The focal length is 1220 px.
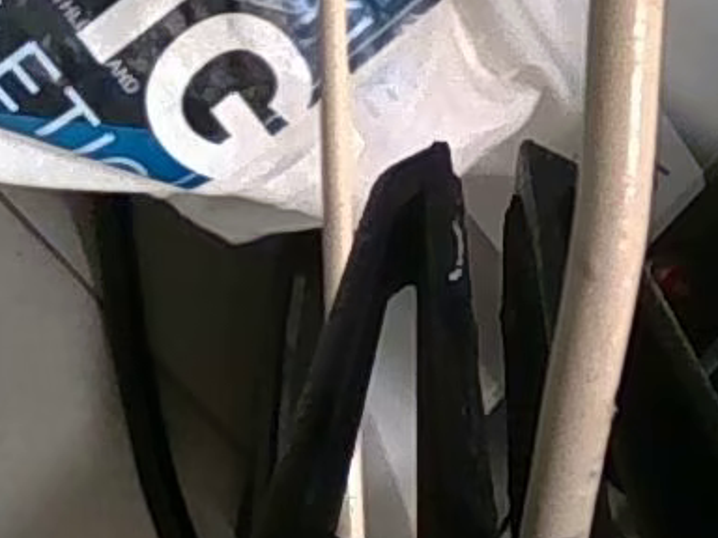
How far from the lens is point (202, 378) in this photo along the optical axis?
2.503 feet

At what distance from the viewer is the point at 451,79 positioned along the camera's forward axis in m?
0.367

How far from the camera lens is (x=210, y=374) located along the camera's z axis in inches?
30.11

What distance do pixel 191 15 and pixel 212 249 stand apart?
0.407m

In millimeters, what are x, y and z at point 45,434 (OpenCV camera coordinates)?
(-188, 98, 737)

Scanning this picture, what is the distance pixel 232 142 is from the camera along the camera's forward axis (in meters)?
0.348

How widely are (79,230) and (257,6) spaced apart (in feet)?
1.333

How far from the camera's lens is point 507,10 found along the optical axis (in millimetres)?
363

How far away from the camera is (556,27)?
39.3 centimetres

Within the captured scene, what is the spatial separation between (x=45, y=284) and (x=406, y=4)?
421 millimetres

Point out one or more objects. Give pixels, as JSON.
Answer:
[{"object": "hanger", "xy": [632, 14]}]

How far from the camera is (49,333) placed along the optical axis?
72.5cm

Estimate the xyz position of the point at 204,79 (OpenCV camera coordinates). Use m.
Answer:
(-0.043, -0.053, 0.339)

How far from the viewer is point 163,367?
29.64 inches
